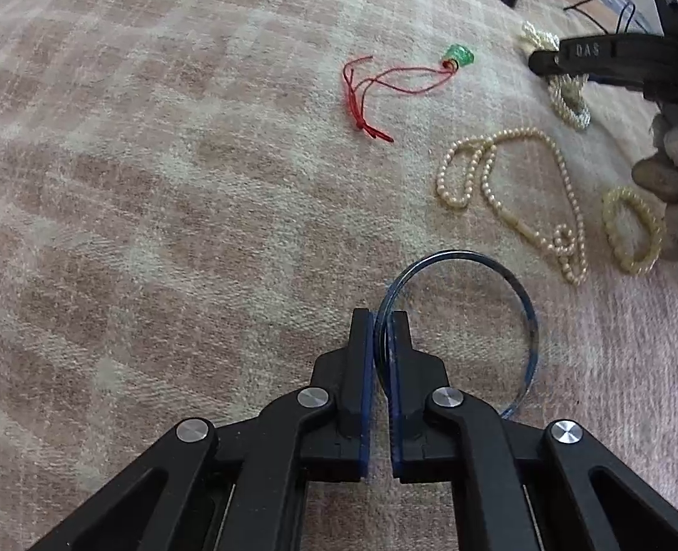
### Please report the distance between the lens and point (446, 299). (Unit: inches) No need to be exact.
Around 6 inches

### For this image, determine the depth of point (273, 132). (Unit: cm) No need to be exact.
Around 15 centimetres

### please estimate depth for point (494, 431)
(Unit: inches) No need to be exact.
Around 3 inches

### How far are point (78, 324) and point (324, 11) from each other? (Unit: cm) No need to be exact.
Around 21 centimetres

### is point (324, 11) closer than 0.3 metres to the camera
Yes

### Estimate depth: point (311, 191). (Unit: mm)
Around 145 millimetres

